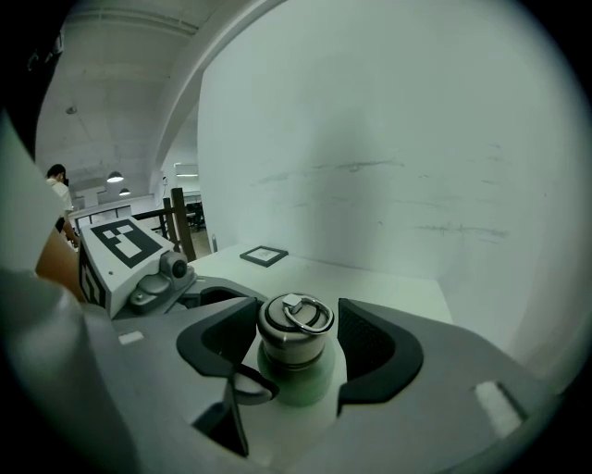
Q: distance between pixel <231, 191> and pixel <229, 121>?
1: 13.7 inches
2: 8.5 inches
3: 22.0 inches
1
Q: distance between pixel <191, 137> and pixel <342, 174>?
1: 182.5 inches
2: 286.1 inches
1
Q: distance between pixel <338, 229> and pixel <194, 208>?
1: 304.0 inches
2: 187.3 inches
3: 493.6 inches
2
What's the distance to pixel <231, 191> from the camera position?
1: 11.8 inches
2: 24.2 inches
3: 5.7 inches
4: 49.7 inches
2
I need to know: is pixel <229, 121> over 13 inches from the camera?
1: Yes
2: No
1
